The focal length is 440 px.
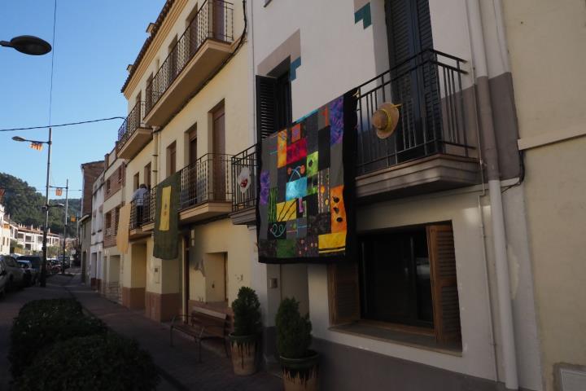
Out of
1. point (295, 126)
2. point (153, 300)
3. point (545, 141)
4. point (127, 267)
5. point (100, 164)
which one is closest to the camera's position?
point (545, 141)

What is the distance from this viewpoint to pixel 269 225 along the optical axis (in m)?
6.83

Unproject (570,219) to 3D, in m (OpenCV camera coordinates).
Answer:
(2.31, 0.20, 3.69)

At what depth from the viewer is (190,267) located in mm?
11727

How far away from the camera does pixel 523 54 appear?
13.5 feet

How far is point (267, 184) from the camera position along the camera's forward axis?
23.0ft

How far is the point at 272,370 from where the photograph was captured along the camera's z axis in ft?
24.8

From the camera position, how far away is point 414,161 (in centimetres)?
436

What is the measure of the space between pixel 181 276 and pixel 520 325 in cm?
1064

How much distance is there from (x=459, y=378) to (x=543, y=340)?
0.97 meters

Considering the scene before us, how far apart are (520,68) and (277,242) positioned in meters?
3.90

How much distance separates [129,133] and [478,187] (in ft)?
52.4

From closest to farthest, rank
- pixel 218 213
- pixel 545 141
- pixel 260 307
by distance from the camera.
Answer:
pixel 545 141
pixel 260 307
pixel 218 213

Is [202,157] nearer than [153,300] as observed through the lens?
Yes

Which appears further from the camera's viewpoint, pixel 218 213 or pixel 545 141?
pixel 218 213

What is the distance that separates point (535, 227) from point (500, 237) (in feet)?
1.00

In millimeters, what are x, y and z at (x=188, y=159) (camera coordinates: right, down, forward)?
(-2906, -1006, 12352)

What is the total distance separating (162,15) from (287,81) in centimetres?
724

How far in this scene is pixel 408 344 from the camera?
498 cm

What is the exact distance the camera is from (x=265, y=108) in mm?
8383

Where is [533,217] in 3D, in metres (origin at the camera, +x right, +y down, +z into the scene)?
(2.13, 0.20, 3.95)

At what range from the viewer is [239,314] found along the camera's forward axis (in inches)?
297

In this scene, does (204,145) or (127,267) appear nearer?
(204,145)
